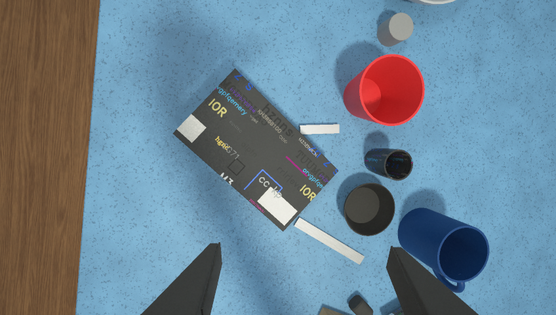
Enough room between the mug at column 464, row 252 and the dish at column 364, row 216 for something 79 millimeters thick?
nope
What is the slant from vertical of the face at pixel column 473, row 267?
approximately 0 deg
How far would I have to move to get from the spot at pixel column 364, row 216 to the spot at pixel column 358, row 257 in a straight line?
approximately 67 millimeters
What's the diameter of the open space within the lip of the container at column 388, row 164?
approximately 39 millimeters
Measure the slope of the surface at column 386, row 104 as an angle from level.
approximately 81 deg
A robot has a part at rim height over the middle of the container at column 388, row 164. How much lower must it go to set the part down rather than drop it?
approximately 61 millimeters
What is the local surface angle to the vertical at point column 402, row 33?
approximately 90 deg
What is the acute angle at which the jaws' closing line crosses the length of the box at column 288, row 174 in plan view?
approximately 43 deg
